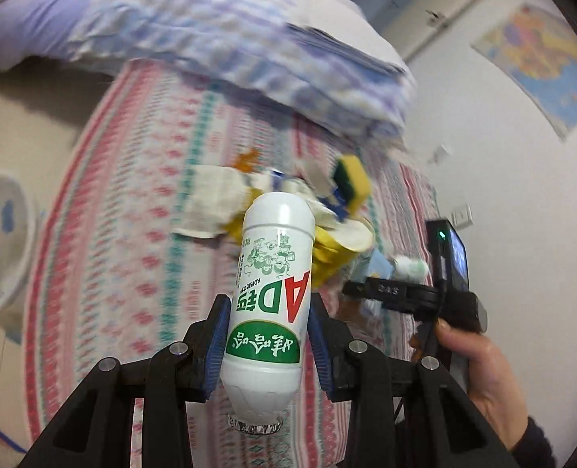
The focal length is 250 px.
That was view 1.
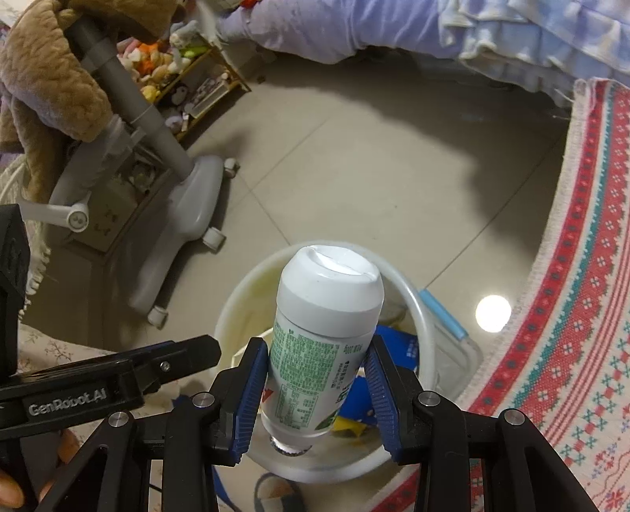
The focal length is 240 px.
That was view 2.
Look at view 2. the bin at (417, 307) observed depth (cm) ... 18.7
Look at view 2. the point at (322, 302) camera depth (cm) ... 8.5
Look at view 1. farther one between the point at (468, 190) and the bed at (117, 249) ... point at (468, 190)
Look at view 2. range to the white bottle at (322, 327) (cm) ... 8.7
